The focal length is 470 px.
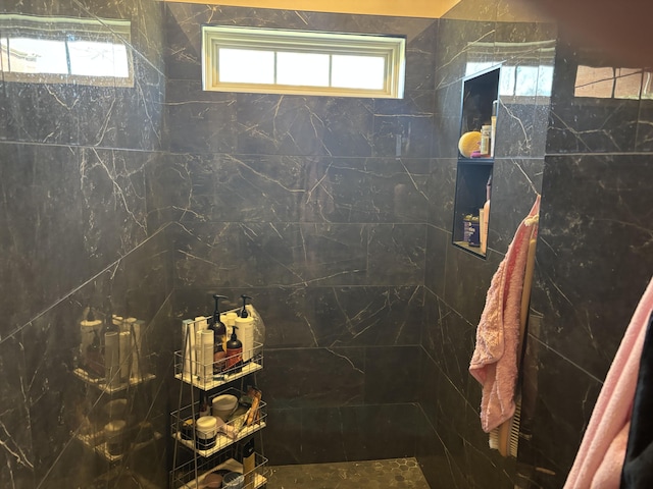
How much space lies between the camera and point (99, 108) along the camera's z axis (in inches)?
54.7

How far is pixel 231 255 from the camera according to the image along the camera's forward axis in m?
2.56

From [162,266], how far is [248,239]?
49 cm

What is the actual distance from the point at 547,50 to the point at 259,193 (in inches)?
60.2

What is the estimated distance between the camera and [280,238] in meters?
2.58

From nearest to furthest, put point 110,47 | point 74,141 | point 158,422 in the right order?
point 74,141, point 110,47, point 158,422

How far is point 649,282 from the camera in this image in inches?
31.4

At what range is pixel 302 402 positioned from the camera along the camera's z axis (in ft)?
9.00

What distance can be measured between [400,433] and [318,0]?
8.19 ft

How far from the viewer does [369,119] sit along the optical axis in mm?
2547

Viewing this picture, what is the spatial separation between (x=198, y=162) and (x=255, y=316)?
0.86 m

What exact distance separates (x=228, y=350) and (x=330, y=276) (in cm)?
71

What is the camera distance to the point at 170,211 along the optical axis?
8.04 feet

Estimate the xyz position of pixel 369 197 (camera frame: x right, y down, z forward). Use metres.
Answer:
(0.24, -0.26, 2.62)

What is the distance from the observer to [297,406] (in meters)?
2.74

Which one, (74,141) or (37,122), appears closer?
(37,122)

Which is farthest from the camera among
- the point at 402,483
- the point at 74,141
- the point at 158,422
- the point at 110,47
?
the point at 402,483

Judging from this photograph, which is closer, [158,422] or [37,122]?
[37,122]

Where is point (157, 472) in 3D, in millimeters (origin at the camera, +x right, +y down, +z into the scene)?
(-798, 1077, 2217)

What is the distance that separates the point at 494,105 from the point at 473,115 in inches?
9.8

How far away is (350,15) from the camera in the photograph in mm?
2441

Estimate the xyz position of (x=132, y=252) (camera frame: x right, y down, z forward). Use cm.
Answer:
(-72, 3, 173)

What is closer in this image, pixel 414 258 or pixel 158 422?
pixel 158 422
